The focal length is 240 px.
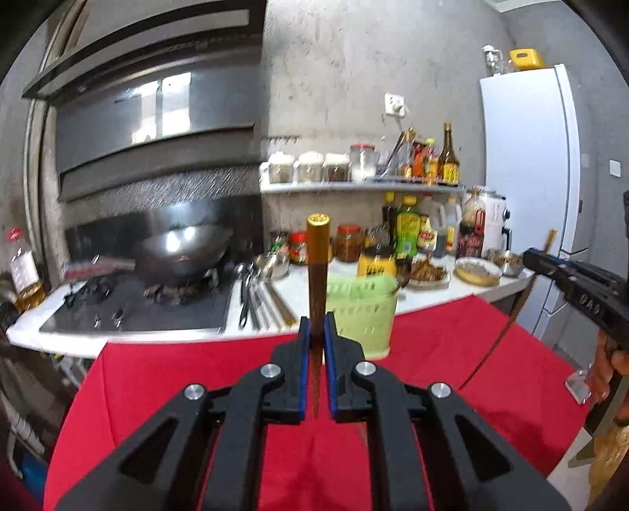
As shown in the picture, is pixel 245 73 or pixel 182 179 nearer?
pixel 245 73

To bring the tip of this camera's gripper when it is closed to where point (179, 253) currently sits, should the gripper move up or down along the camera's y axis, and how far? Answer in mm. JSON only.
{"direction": "up", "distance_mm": 71}

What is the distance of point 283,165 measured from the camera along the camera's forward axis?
0.68m

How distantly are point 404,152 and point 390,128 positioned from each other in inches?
5.17

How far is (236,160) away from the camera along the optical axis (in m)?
0.71

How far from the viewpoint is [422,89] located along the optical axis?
2.474 ft

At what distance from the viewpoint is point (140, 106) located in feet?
1.72

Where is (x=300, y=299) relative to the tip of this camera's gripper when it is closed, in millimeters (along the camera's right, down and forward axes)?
(-34, 57, 507)

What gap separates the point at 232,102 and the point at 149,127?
29.7cm

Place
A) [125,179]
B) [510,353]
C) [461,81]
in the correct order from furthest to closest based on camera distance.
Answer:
[461,81]
[125,179]
[510,353]

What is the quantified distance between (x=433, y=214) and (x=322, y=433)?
879 millimetres

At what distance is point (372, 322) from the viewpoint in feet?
1.26

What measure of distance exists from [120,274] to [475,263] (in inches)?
53.60

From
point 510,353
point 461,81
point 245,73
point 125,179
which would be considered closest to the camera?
point 510,353

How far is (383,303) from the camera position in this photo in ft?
1.22

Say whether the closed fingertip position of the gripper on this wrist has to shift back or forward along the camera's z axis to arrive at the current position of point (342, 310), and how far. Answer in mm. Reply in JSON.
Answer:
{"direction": "forward", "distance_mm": 242}

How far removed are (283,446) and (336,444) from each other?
70 millimetres

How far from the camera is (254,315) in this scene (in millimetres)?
555

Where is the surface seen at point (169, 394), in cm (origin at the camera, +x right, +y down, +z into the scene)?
(-24.2, 21.8, 31.1)

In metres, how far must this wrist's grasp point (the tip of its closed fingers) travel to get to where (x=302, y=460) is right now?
0.23

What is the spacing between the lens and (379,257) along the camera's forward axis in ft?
1.83

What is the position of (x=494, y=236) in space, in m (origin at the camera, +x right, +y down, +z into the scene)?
(0.765, -0.119, 0.813)

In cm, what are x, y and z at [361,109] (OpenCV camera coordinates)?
(17.8, -57.6, 75.5)

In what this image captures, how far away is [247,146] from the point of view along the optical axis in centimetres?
70.2

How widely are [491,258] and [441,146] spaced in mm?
525

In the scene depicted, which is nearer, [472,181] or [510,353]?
[510,353]

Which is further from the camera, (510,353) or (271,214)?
(271,214)
